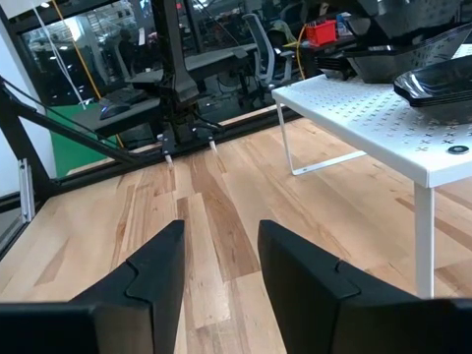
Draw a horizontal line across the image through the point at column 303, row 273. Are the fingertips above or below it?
above

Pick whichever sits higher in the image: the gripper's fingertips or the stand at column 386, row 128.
the stand at column 386, row 128

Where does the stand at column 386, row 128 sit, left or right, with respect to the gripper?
right

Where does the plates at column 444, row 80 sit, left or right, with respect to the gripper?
right

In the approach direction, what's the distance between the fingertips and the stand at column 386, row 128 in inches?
5 inches

